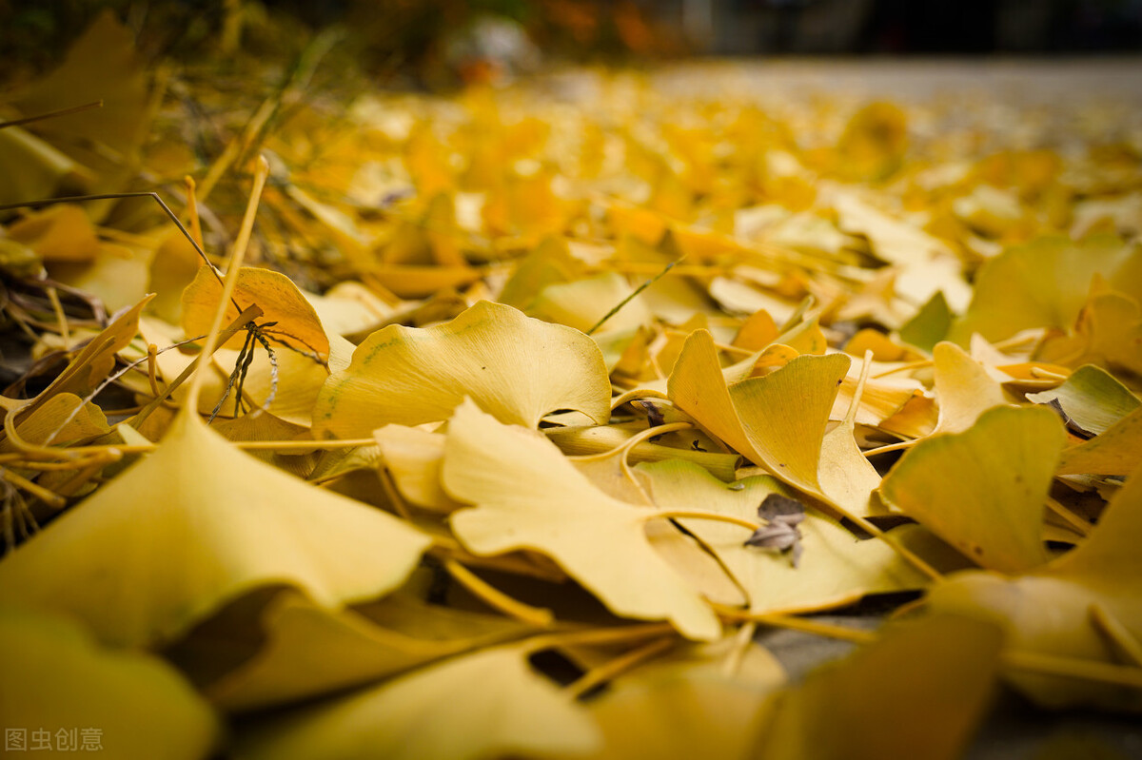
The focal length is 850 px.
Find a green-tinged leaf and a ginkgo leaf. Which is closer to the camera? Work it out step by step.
Green-tinged leaf: pixel (983, 485), depth ~ 14.5 cm
Ginkgo leaf: pixel (335, 652), depth ~ 11.7 cm
Comparison: 11.7 < 14.5
Answer: ginkgo leaf
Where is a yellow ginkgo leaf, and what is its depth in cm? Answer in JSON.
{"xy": [462, 370], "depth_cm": 17.3}
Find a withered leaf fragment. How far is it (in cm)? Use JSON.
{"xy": [778, 526], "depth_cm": 16.1}
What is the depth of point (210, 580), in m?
0.115
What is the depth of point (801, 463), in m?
0.176
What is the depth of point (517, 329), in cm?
18.0
